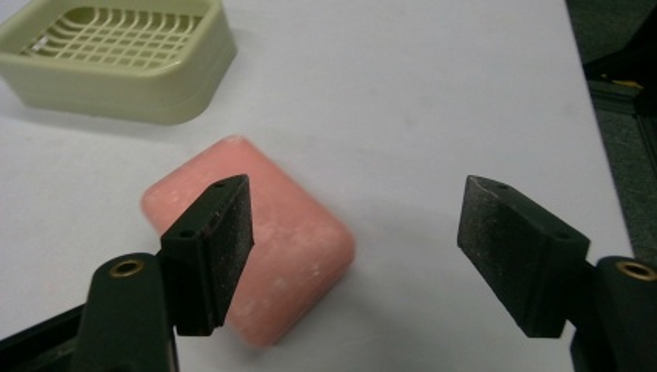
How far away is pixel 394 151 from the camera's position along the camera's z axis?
0.178 metres

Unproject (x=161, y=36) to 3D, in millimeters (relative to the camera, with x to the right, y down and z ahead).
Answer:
(-105, -95, 212)

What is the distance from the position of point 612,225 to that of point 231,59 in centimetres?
22.8

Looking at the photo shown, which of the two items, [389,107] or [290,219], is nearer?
[290,219]

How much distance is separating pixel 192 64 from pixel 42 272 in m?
0.119

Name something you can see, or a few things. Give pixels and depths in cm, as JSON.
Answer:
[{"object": "soap", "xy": [285, 256], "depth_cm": 13.2}]

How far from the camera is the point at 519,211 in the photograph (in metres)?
0.075

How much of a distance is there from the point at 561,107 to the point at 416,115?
8.6 cm

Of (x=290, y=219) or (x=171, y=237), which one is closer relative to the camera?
(x=171, y=237)

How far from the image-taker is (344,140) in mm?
182

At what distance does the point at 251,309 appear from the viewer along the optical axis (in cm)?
12.2

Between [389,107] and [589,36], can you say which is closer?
[389,107]

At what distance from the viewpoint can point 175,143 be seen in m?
0.183

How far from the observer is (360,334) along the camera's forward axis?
13.0 centimetres

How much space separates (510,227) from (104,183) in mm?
181

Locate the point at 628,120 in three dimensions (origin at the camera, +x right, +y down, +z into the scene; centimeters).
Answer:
(88.1, -19.2, 98.1)

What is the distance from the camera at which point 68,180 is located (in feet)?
0.562

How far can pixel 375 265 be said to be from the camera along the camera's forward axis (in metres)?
0.145
